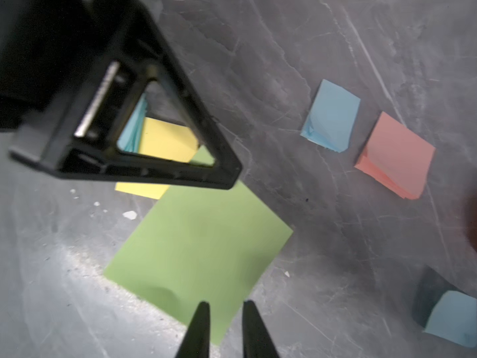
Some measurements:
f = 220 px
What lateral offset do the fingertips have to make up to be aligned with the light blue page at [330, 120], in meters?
right by 0.12
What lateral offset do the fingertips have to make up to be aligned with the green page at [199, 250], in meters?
left by 0.01
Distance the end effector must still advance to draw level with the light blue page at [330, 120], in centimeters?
19
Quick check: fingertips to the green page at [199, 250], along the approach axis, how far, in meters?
0.03
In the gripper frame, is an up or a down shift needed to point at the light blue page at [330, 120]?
up
